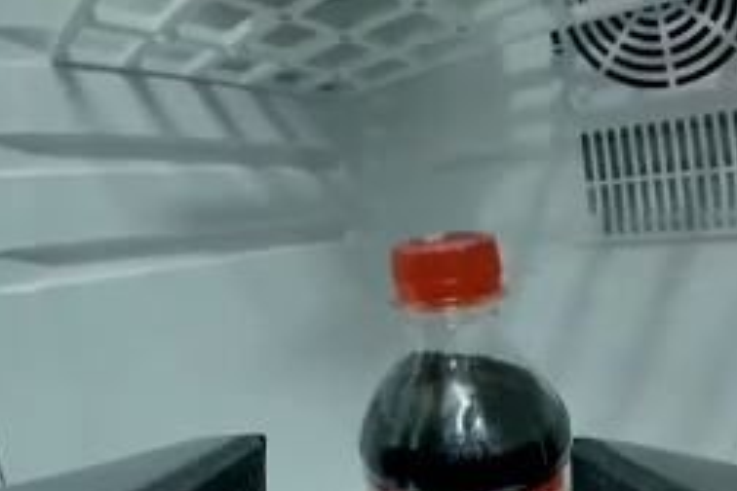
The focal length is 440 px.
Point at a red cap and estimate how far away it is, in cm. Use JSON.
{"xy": [451, 270], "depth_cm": 10.7}
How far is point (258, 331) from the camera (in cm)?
20.2
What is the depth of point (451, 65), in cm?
22.7
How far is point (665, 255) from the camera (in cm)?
17.4
